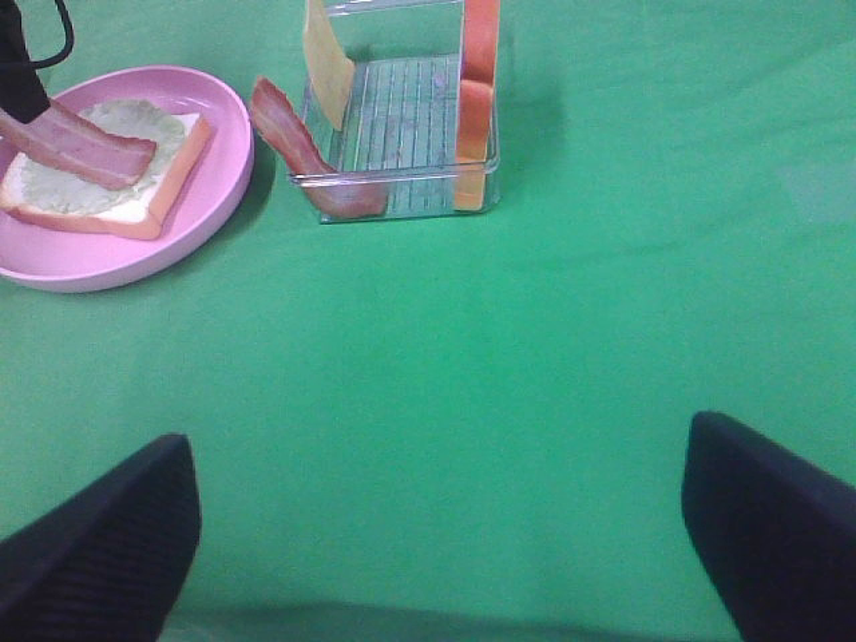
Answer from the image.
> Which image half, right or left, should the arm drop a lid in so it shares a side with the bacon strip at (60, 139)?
Left
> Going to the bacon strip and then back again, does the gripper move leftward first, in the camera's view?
Yes
